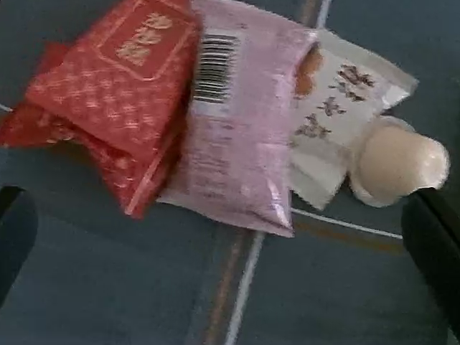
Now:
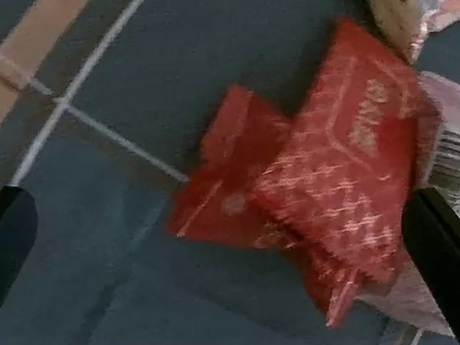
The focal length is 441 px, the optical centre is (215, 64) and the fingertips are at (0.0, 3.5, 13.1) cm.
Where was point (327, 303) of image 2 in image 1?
[118, 190]
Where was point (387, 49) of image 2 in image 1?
out of view
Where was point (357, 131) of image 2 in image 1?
[127, 48]
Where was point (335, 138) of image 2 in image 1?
[101, 53]
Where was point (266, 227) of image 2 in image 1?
[52, 124]
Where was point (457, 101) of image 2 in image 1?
[226, 12]
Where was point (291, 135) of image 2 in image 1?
[65, 55]
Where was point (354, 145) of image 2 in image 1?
[120, 57]
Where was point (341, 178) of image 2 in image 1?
[102, 79]
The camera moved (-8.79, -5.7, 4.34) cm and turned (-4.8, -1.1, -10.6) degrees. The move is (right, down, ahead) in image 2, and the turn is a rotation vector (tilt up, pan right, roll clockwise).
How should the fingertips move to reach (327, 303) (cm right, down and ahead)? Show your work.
Same point in image 1: (118, 190)
Lens distortion: too large to triangulate
Depth by eye ~ 14.4 cm
Right of the camera ~ 4.2 cm
Down from the camera ~ 9.0 cm
Offset = (right, down, depth) - fingertips = (4.2, 9.0, 14.4) - (0.0, 3.5, 13.1) = (4.2, 5.5, 1.3) cm
Would the fingertips close on that exact spot? no
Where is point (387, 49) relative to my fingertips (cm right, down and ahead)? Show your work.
Same point in image 1: out of view, so can't triangulate
Depth by eye ~ 19.8 cm
Right of the camera ~ 8.1 cm
Down from the camera ~ -0.7 cm
Offset = (right, down, depth) - fingertips = (8.1, -0.7, 19.8) - (0.0, 3.5, 13.1) = (8.1, -4.2, 6.7) cm
Would the fingertips close on that exact spot? no
